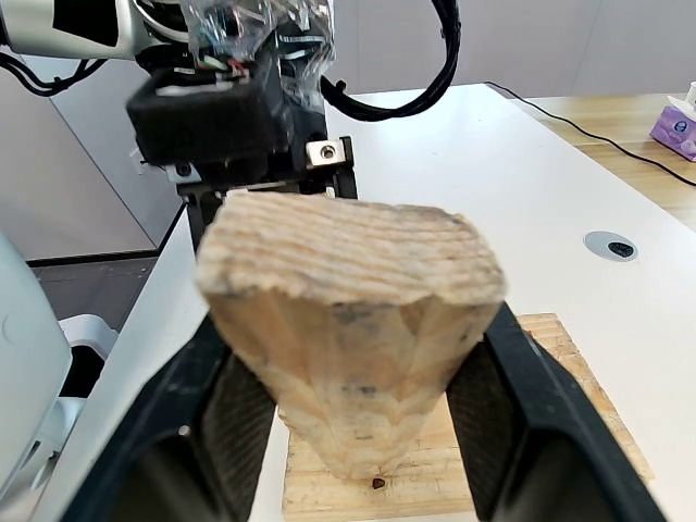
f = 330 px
<question>Give me the range from the camera to the spot at (195,110).</question>
<answer>3.8 inches.</answer>
<question>I need to know which of the spot at (67,459) and the spot at (297,373) is farther from the camera.</question>
<answer>The spot at (67,459).</answer>
<question>From where this photo was taken, how far away is the spot at (346,356)?</question>
<answer>2.4 inches.</answer>
<question>Could you estimate how far the spot at (454,222) is from the camera?</question>
<answer>2.5 inches.</answer>
